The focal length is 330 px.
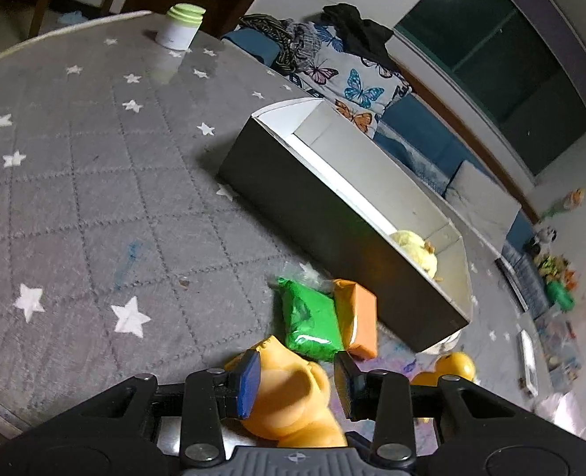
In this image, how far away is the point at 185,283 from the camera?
0.22 metres

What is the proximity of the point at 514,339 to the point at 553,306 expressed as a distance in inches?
69.01

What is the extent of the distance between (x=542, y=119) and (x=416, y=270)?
3.22 meters

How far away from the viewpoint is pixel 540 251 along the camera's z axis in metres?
2.12

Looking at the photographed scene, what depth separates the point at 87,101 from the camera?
272mm

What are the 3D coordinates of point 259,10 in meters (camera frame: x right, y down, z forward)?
(-0.213, -1.438, 1.699)

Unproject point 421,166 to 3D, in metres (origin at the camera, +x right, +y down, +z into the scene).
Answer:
(0.826, -0.478, 1.995)

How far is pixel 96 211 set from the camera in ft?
0.69

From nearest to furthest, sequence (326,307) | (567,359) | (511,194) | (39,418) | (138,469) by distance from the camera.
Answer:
1. (138,469)
2. (39,418)
3. (326,307)
4. (567,359)
5. (511,194)

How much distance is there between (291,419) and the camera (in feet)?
0.48

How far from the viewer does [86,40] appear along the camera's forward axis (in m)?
0.34

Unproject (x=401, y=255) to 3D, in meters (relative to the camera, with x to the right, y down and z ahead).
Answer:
(0.093, 0.014, 0.272)

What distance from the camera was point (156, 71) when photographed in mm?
379

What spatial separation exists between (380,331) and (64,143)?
13.59 inches

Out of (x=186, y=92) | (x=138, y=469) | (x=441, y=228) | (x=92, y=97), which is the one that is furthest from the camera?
(x=441, y=228)

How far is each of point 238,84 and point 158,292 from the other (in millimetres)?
398

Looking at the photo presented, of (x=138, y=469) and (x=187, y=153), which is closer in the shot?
(x=138, y=469)

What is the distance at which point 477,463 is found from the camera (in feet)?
0.15

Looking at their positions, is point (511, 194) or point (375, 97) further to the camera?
point (511, 194)

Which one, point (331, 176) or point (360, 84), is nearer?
point (331, 176)

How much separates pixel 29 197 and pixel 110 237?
0.08 metres

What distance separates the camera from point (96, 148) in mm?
245

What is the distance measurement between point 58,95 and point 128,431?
34.5 centimetres
